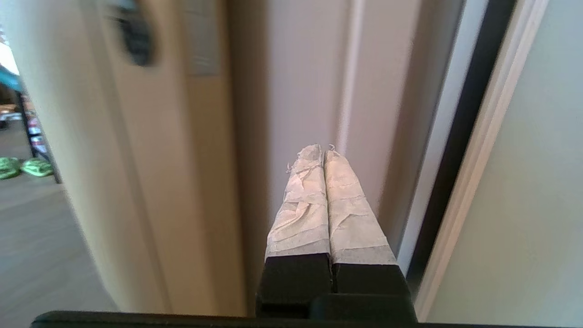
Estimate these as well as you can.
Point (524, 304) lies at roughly 0.29 m from the camera.
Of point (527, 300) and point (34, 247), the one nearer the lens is point (527, 300).
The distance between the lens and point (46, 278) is 1.20 m.
